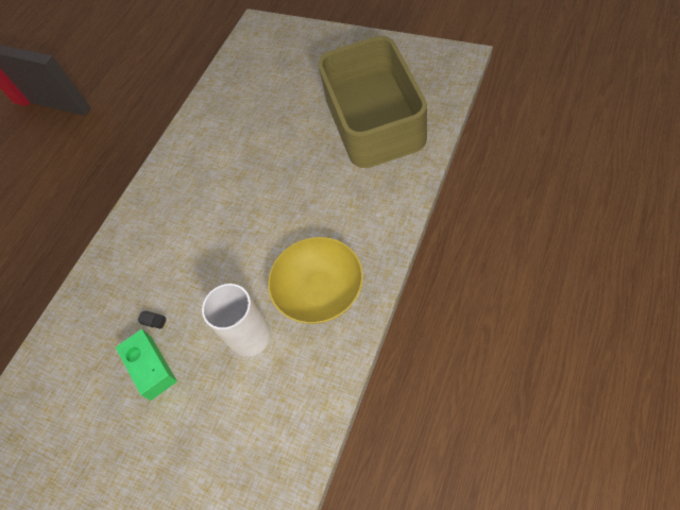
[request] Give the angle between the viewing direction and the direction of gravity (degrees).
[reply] 30°
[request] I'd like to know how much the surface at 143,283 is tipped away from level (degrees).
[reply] 0°
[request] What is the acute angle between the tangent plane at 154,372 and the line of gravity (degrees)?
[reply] 89°
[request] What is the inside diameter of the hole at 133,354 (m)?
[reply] 0.026 metres
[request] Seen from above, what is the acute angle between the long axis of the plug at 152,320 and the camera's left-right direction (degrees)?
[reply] 18°
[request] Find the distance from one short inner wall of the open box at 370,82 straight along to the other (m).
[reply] 0.226 metres
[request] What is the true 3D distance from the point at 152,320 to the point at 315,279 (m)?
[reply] 0.297 metres
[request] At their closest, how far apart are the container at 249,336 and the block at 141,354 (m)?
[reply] 0.104 metres
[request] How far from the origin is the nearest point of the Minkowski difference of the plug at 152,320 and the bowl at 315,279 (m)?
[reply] 0.200 metres
